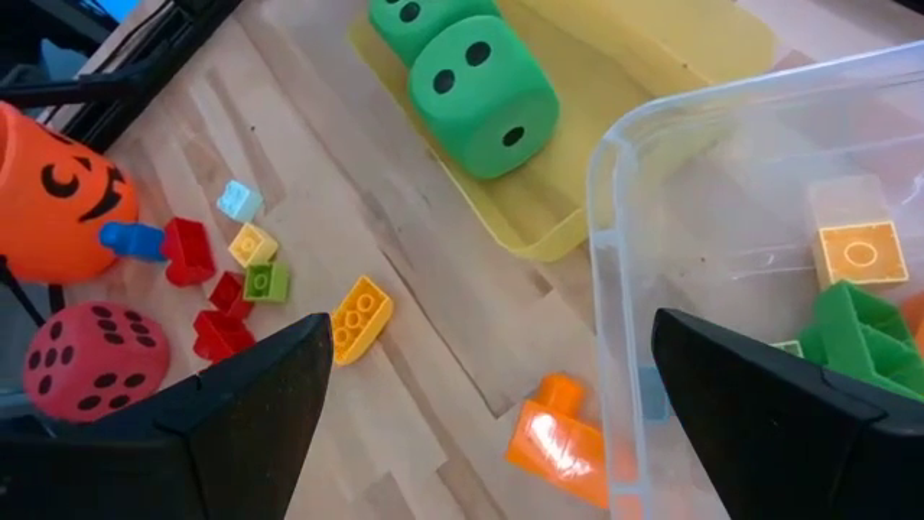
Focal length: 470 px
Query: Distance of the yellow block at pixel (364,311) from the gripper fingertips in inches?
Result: 10.3 inches
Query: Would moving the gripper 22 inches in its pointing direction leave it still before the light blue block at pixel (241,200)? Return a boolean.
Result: False
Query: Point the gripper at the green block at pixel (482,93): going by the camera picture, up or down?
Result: Up
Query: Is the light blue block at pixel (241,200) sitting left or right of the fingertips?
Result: Left
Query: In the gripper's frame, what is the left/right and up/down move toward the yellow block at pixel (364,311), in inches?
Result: Left by 3.2 inches, then down by 4.2 inches
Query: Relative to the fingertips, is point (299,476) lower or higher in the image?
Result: Lower
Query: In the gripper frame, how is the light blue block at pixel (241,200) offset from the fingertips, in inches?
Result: Left by 8.5 inches, then down by 1.9 inches, then forward by 13.4 inches
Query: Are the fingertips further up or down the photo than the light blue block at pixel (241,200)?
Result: Down
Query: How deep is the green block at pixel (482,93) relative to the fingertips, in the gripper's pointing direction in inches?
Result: 8.3 inches
